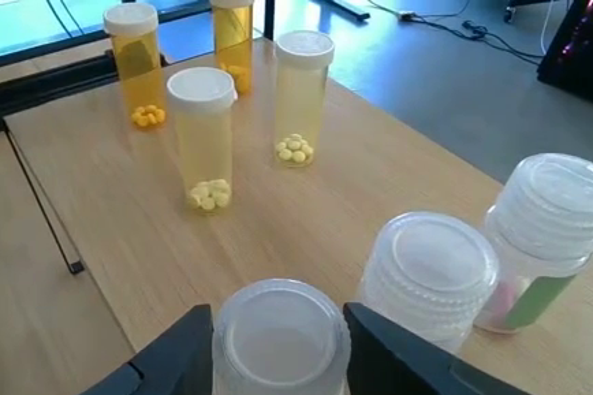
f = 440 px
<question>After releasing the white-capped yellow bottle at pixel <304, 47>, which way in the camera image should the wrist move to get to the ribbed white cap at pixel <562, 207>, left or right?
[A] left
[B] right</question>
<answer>[B]</answer>
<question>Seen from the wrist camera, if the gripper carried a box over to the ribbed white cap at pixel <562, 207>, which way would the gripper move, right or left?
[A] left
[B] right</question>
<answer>[B]</answer>
